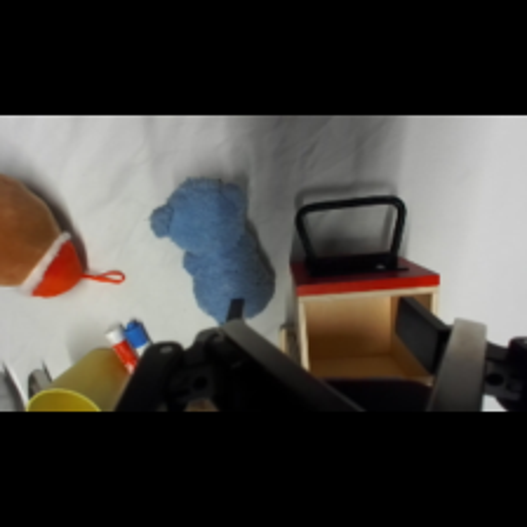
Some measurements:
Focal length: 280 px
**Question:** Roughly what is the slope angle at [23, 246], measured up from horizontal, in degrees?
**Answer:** 52 degrees

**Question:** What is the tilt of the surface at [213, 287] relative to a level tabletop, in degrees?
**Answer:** 13 degrees

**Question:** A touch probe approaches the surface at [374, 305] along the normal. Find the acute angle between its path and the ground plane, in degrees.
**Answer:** 87 degrees

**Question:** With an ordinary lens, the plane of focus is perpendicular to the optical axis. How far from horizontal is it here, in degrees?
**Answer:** 18 degrees

